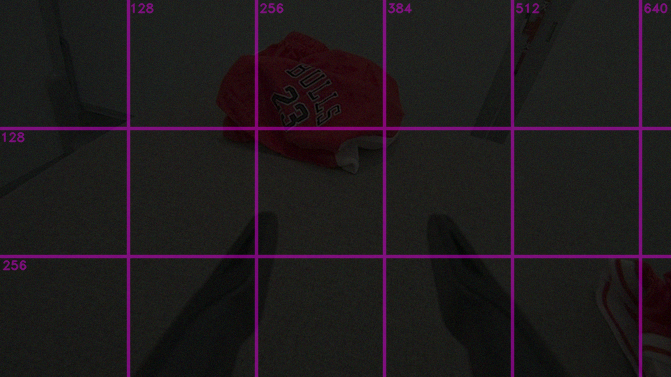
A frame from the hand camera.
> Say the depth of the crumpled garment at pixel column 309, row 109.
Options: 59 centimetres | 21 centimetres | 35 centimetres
35 centimetres
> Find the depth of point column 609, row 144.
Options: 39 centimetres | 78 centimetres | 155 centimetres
78 centimetres
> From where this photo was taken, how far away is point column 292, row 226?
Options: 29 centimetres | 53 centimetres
29 centimetres
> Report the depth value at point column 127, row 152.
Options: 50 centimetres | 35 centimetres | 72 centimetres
35 centimetres
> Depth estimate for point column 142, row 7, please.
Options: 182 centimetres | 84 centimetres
84 centimetres
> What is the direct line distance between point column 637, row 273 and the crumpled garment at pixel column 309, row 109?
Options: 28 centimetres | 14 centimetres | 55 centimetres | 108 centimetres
28 centimetres
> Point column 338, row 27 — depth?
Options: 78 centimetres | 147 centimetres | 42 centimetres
78 centimetres
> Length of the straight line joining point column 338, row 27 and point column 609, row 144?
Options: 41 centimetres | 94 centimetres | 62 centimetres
62 centimetres
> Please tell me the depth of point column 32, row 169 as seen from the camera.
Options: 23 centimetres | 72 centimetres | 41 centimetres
72 centimetres
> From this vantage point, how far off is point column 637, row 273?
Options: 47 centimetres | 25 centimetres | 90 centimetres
25 centimetres
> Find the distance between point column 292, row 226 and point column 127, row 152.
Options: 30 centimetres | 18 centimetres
18 centimetres
